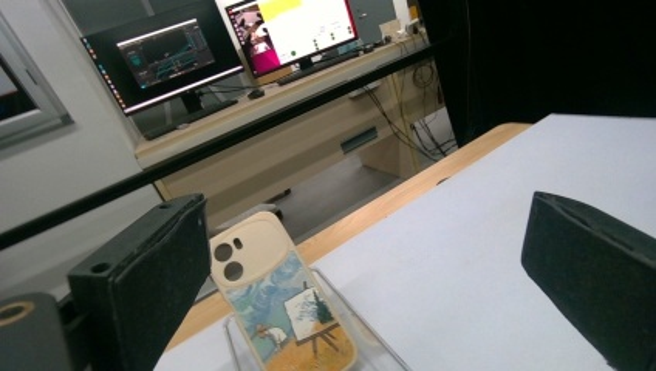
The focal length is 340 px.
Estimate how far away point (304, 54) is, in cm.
178.5
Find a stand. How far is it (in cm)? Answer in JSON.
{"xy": [376, 356], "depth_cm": 30.7}
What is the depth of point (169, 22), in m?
1.538
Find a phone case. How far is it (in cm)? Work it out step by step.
Position in the image: (297, 337)
Edge pixels: (239, 327), (316, 282)
Span in pixels = √((316 - 239)² + (327 - 282)²) = 89 px
True span ≈ 7.9 cm
Distance from the camera = focal length × true span / span in pixels = 340 × 7.9 / 89 = 30.2 cm
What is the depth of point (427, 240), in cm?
42.8
